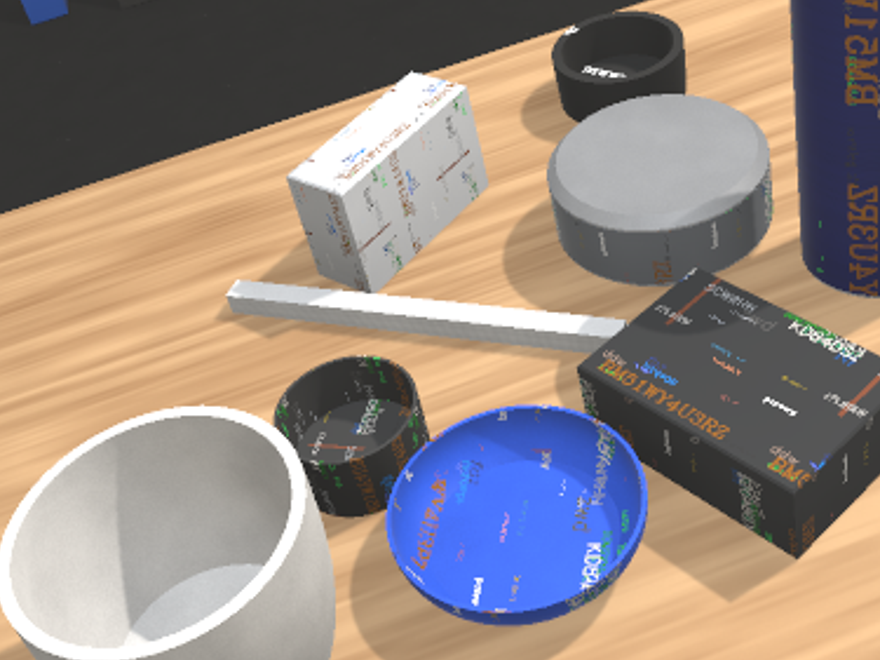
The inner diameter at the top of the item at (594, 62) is 5.0 cm.
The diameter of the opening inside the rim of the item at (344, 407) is 4.7 cm.
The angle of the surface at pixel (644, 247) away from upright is 0 deg.
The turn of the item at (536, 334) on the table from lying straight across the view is 21 deg.
